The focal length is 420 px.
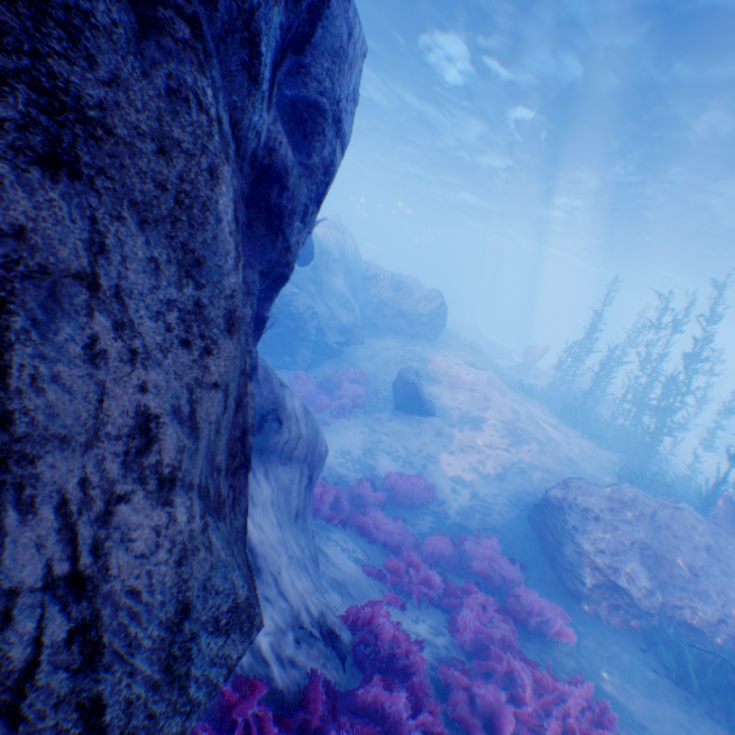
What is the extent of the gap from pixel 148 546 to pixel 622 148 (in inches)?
941

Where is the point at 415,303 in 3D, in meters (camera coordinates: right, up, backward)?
(2.59, 3.47, -22.23)

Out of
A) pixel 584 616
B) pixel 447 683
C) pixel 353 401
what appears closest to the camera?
pixel 447 683

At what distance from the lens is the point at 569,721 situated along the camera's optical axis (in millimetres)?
5916

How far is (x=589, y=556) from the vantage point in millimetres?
9414

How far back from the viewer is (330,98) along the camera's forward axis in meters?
3.68

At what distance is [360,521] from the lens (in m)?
9.90

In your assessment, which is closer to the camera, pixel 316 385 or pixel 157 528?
pixel 157 528

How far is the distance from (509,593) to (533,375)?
2267 centimetres

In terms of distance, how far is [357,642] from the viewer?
17.9ft

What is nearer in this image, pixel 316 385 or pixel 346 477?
pixel 346 477

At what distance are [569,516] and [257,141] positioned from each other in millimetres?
10629

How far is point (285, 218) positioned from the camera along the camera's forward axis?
3706mm

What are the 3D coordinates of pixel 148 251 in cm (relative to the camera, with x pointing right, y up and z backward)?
(-81, 43, -154)

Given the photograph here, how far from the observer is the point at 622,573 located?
911 cm

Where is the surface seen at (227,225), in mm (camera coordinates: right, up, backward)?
(-626, 641, -1852)

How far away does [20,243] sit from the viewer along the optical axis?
1.18 m

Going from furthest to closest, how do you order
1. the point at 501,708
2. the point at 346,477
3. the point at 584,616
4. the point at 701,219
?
the point at 701,219 > the point at 346,477 > the point at 584,616 > the point at 501,708

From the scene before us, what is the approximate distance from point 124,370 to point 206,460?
52 centimetres

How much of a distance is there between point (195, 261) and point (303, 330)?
51.6 feet

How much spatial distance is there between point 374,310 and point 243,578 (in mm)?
20529

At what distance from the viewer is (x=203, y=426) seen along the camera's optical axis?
1735mm

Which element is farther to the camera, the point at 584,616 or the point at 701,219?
the point at 701,219
